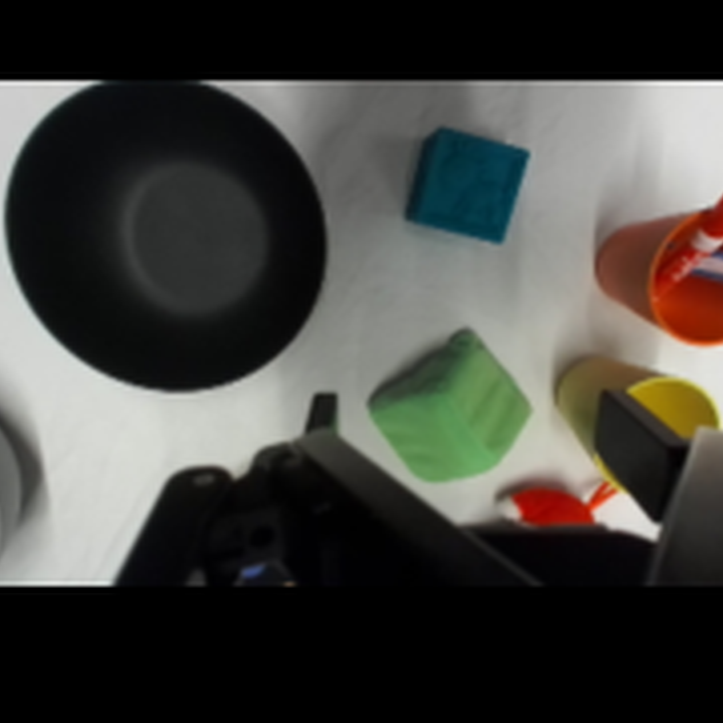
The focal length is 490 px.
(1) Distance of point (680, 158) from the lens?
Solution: The depth of point (680, 158) is 33.1 cm.
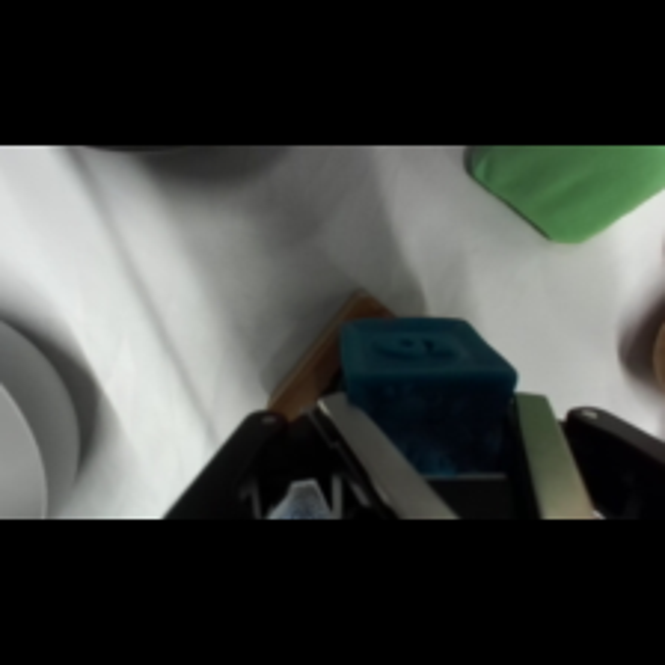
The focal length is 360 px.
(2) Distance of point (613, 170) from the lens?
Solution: The depth of point (613, 170) is 16.3 cm.
